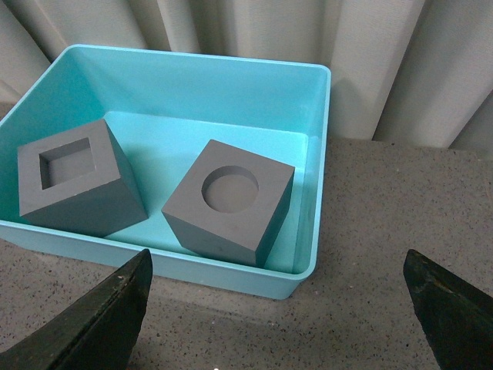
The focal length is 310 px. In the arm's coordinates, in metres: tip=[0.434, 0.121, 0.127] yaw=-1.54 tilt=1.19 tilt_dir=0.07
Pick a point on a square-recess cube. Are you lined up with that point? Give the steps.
Square-recess cube: at (78, 186)
Where the gripper would land if lowered straight down: (272, 363)
Gap right in the image ≈ -0.170 m
Gap up in the image ≈ 0.125 m
Image right, in the arm's axes = (cos(yaw), sin(yaw)) = (cos(-1.54), sin(-1.54)) = (0.031, -1.000)
Image up, in the arm's axes = (-sin(yaw), cos(yaw)) = (1.000, 0.031)
Move = gap right × image right + gap up × image up = -0.170 × (0.031, -1.000) + 0.125 × (1.000, 0.031) = (0.120, 0.174) m
Target = tip + move = (0.434, 0.121) + (0.120, 0.174) = (0.554, 0.295) m
Length of the move = √(0.120² + 0.174²) = 0.211 m
Lined up (within 0.02 m)? 0.211 ≥ 0.02, so no
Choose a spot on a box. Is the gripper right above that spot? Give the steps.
Box: at (163, 102)
Where the gripper would land if lowered straight down: (272, 363)
Gap right in the image ≈ -0.135 m
Gap up in the image ≈ 0.301 m
Image right, in the arm's axes = (cos(yaw), sin(yaw)) = (cos(-1.54), sin(-1.54)) = (0.031, -1.000)
Image up, in the arm's axes = (-sin(yaw), cos(yaw)) = (1.000, 0.031)
Move = gap right × image right + gap up × image up = -0.135 × (0.031, -1.000) + 0.301 × (1.000, 0.031) = (0.297, 0.144) m
Target = tip + move = (0.434, 0.121) + (0.297, 0.144) = (0.731, 0.265) m
Length of the move = √(0.297² + 0.144²) = 0.330 m
Lined up (within 0.02 m)? 0.330 ≥ 0.02, so no
